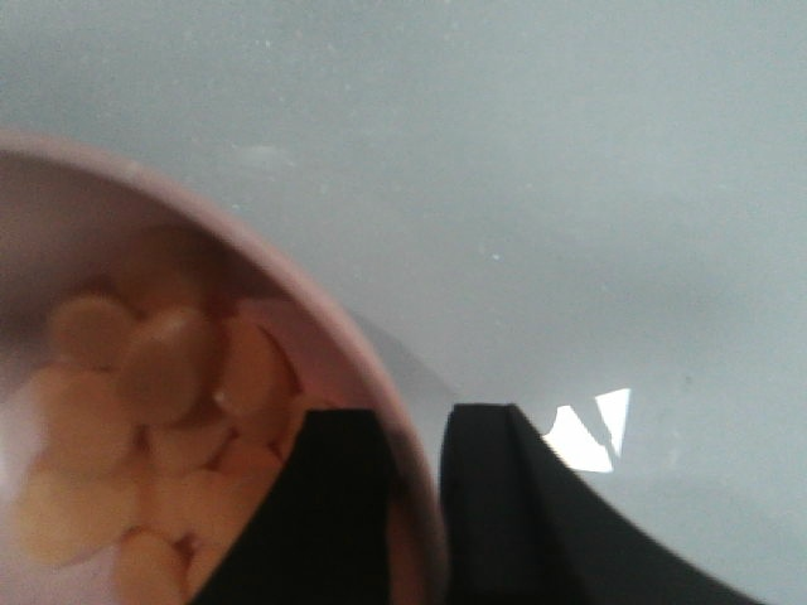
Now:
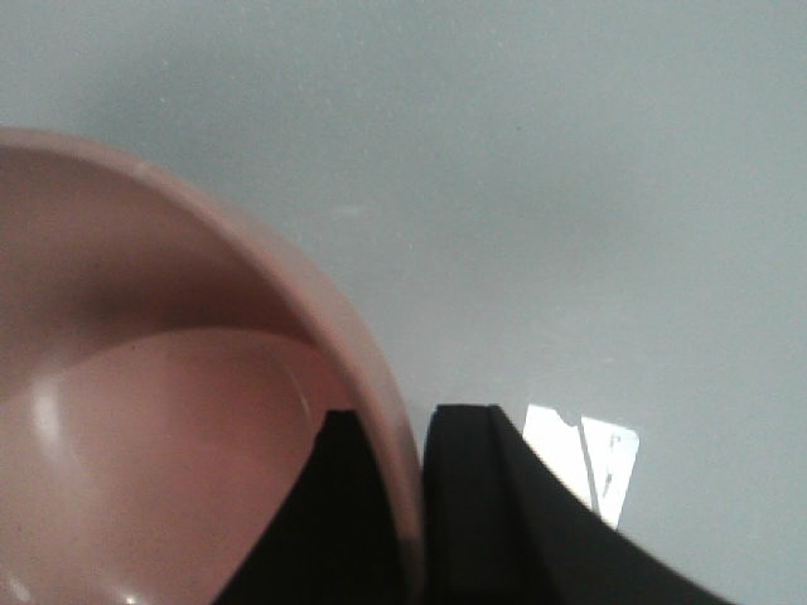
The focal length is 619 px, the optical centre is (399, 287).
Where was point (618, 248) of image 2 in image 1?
[654, 73]
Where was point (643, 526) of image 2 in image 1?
[715, 492]
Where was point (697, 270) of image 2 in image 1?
[781, 94]
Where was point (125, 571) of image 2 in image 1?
out of view
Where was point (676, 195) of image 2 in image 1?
out of view
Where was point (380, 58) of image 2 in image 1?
out of view
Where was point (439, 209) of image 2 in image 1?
[362, 41]
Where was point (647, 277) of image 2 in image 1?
[703, 116]
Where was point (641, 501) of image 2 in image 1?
[710, 457]
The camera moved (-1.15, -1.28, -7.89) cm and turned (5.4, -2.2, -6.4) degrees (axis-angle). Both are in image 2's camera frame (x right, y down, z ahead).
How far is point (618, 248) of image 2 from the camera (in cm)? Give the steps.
Same point in image 1: (654, 73)
Lens distortion: small
Corrected for the turn = (654, 73) rotated by (-5.4, 2.2, 6.4) degrees = (694, 164)
Shift in y = 164 − 248 = -84 px
Pixels from centre = 164 − 287 = -123 px
Depth = (focal length × move down − pixels from centre × move ahead) ÷ shift = (619 × (-1.28) − (-123) × (-7.89)) ÷ (-84) = (-792.32 − 970.47) ÷ (-84) = -1762.79 ÷ (-84) = 21.0 cm
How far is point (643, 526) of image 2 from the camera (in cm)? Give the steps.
Same point in image 1: (715, 492)
Lens distortion: small
Corrected for the turn = (715, 492) rotated by (-5.4, 2.2, 6.4) degrees = (729, 602)
Shift in x = 729 − 643 = 86 px
Pixels from centre = 729 − 399 = 330 px
Depth = (focal length × move right − pixels from centre × move ahead) ÷ shift = (619 × (-1.15) − 330 × (-7.89)) ÷ 86 = (-711.85 − (-2603.7)) ÷ 86 = 1891.85 ÷ 86 = 22.0 cm
